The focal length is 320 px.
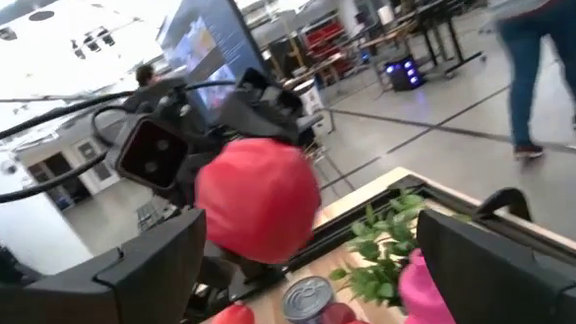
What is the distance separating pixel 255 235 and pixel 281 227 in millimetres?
12

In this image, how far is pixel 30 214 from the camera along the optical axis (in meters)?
3.45

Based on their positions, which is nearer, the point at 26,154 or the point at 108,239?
the point at 108,239

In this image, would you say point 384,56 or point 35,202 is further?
point 384,56

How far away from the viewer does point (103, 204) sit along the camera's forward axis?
5.17 m

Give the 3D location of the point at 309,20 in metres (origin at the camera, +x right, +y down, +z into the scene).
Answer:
(0.352, -2.323, 5.262)

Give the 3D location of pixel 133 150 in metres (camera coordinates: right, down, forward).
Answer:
(-0.110, -0.008, 0.225)

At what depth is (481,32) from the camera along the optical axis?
5.29 meters

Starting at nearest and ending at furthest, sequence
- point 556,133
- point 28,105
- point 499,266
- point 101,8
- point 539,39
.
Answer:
point 499,266, point 539,39, point 556,133, point 28,105, point 101,8

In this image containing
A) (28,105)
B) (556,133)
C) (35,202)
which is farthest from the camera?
(28,105)

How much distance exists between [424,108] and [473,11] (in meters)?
3.21

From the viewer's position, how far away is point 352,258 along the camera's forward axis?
572mm

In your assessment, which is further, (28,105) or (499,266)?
(28,105)

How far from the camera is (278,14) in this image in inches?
205.93

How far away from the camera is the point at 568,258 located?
375 mm

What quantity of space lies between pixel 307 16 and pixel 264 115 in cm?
554.0

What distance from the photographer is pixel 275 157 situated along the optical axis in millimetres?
156

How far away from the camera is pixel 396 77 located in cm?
477.6

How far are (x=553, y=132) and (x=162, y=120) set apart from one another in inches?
106.74

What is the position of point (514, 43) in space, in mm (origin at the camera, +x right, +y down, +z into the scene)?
(1314, -685, 1868)

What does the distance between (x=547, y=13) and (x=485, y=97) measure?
1.65m

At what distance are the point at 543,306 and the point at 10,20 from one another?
5.38 m

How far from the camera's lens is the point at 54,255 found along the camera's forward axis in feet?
11.62
